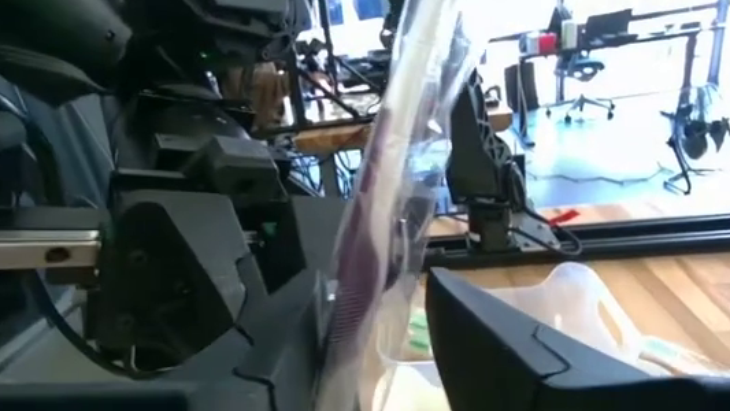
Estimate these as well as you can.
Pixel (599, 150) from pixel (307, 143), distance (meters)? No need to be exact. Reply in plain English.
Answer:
About 2.7 metres apart.
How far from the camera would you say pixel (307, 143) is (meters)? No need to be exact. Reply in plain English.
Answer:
Looks like 1.7 metres.
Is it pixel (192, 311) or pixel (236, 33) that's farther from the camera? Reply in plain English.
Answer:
Pixel (236, 33) is deeper.
